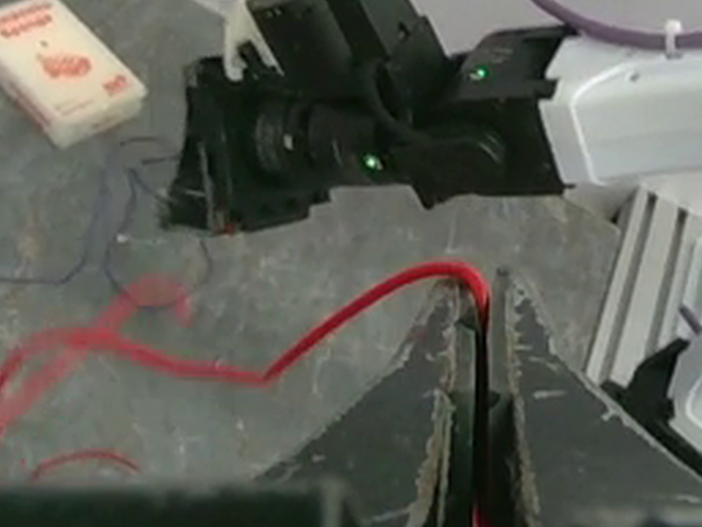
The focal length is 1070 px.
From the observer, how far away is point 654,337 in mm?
810

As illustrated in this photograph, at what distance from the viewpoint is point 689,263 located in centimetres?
86.6

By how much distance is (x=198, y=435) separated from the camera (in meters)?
0.664

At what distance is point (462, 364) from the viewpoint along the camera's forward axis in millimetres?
124

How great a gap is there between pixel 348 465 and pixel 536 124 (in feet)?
1.311

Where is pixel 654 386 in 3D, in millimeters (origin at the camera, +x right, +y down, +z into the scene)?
(175, 71, 611)

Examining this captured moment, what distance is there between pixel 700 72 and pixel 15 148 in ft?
1.586

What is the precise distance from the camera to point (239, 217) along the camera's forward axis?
611 millimetres

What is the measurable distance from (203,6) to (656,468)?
2.729ft

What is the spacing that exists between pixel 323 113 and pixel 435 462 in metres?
0.460

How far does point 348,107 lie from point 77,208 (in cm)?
27.0

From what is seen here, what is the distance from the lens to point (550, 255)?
2.720 feet

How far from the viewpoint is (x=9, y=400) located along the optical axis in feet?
2.114

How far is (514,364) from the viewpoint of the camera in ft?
0.350

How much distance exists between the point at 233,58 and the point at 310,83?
0.081 m

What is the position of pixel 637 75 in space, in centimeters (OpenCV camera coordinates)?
(12.3, -8.0, 44.3)

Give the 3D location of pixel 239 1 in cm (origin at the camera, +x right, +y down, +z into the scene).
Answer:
(-5.8, -13.8, 56.7)

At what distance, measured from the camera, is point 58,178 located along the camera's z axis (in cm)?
73.6

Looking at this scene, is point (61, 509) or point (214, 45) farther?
point (214, 45)
